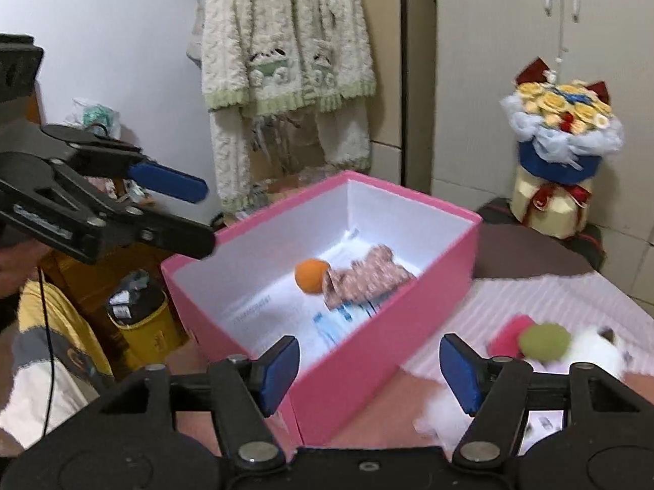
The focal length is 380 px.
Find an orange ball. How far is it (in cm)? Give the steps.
Location: (311, 275)
Edges: (304, 292), (315, 258)
Span in pixels = √((315 - 304)² + (292 - 258)²) = 36 px
Actual span ≈ 4.4 cm
Depth = focal length × actual span / span in pixels = 380 × 4.4 / 36 = 46.4 cm
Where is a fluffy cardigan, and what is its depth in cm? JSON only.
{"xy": [282, 44], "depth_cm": 91.7}
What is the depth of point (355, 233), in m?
0.553
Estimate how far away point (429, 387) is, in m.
0.352
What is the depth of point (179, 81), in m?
1.304
